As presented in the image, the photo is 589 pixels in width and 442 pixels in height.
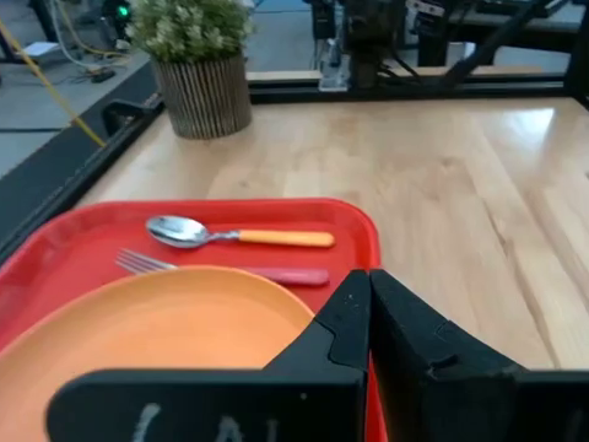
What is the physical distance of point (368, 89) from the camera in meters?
0.701

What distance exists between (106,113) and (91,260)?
1.180 feet

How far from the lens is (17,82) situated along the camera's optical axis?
3.928m

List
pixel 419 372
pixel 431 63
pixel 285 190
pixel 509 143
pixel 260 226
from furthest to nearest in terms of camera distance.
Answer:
pixel 431 63, pixel 509 143, pixel 285 190, pixel 260 226, pixel 419 372

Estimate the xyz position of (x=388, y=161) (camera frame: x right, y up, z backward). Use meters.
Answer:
(0.129, 0.081, -0.535)

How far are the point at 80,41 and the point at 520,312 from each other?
5079mm

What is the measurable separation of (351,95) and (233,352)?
0.535m

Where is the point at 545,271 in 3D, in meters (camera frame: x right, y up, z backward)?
(0.235, -0.048, -0.349)

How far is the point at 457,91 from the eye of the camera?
2.218ft

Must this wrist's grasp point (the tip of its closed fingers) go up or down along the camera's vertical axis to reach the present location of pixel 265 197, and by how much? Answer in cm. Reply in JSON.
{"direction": "up", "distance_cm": 4.9}

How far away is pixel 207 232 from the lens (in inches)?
17.27

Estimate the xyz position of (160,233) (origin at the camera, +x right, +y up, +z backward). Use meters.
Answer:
(-0.136, -0.013, -0.422)

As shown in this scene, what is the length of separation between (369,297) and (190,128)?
590 mm

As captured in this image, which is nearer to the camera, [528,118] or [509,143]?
[509,143]

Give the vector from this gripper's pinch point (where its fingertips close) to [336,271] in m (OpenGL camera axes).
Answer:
(0.020, -0.029, -0.270)

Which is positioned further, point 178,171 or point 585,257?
point 178,171

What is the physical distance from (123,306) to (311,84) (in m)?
0.555

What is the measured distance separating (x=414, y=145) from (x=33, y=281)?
0.484 m

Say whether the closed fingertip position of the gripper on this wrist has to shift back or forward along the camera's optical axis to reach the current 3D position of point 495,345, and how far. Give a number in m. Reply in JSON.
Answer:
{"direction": "forward", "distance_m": 0.188}

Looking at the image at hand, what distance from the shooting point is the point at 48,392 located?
0.294 m

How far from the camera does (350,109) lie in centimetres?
68.2

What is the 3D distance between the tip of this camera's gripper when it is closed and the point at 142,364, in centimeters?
26.2

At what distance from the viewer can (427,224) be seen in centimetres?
42.2

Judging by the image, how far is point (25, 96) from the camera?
3634 millimetres

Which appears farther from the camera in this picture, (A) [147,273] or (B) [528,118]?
(B) [528,118]

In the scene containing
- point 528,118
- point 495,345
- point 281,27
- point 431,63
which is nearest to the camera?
point 495,345

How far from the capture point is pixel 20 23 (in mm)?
4483
